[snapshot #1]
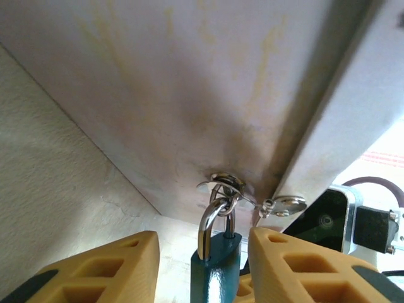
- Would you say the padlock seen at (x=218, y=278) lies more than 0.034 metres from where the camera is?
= yes
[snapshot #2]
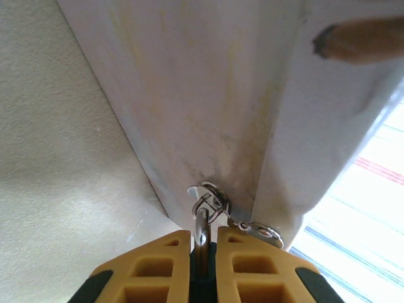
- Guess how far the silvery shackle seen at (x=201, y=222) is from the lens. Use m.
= 0.084
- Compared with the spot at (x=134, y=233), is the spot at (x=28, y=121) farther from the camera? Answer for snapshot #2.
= no
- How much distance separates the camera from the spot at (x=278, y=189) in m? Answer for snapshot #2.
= 0.071
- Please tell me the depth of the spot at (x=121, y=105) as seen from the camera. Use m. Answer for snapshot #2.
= 0.100
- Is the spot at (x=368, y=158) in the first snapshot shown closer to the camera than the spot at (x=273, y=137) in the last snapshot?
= no
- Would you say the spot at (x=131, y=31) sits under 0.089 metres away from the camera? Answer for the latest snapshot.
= yes
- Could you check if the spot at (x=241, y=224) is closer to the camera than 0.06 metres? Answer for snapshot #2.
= no
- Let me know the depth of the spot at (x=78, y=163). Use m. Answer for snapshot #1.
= 0.091
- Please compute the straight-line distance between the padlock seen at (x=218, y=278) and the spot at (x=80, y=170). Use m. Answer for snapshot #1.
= 0.064
